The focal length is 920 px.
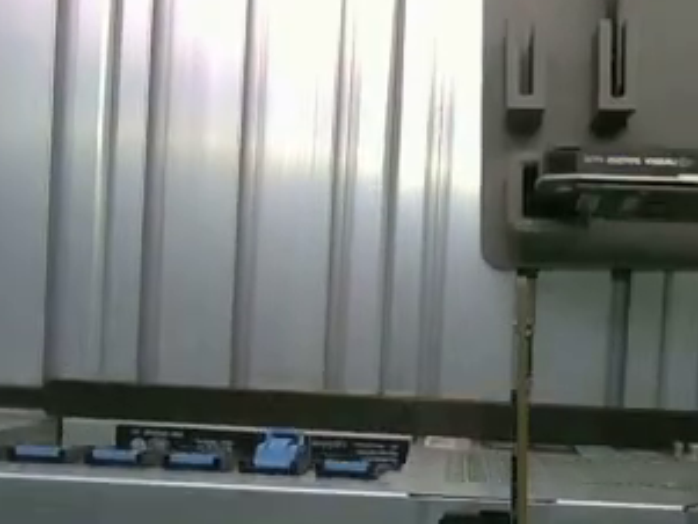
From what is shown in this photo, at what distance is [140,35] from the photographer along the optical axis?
1.347ft

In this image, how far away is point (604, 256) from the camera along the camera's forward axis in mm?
375

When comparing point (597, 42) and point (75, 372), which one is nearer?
point (597, 42)

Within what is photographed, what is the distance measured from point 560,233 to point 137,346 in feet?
0.595

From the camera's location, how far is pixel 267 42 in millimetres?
405

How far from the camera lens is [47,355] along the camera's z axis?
0.401 metres

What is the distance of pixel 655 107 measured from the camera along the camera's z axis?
371 millimetres

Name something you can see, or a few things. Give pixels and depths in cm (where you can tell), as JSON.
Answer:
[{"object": "ram", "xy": [522, 490]}, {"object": "case wall", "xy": [202, 504], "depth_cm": 22.3}]

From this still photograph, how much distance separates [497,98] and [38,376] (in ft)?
0.731

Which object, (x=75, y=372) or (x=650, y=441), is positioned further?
(x=75, y=372)

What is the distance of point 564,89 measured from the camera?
375 millimetres

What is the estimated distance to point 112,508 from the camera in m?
0.226

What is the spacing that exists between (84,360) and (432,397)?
5.77 inches

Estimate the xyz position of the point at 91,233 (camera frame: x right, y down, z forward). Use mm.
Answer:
(-106, -11, 403)

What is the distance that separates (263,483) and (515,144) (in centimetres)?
19.9

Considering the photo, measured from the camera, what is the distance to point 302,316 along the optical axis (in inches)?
15.37

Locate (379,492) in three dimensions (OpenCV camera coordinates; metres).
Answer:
(0.007, 0.057, 0.221)

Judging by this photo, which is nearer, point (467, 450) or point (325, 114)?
point (467, 450)
